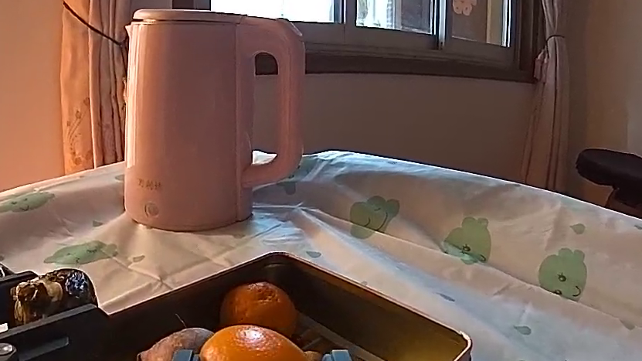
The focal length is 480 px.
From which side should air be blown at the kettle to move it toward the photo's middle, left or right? Left
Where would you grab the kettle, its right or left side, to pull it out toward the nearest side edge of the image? Left
